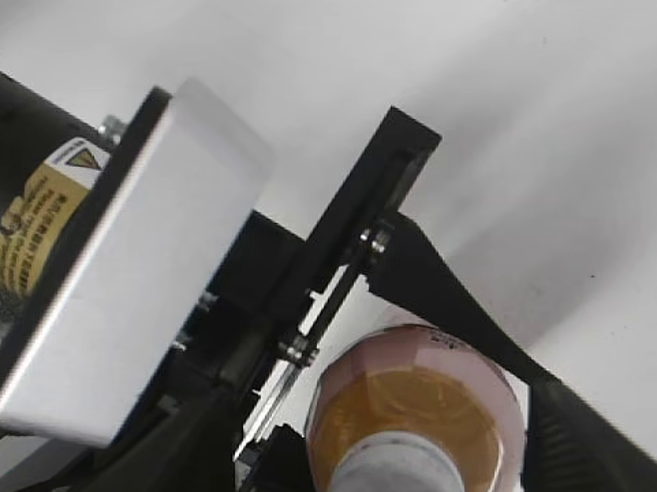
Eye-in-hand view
Operator: Euclidean distance, fingertips → the bottle near <391, 485>?
Robot: 1.7 cm.
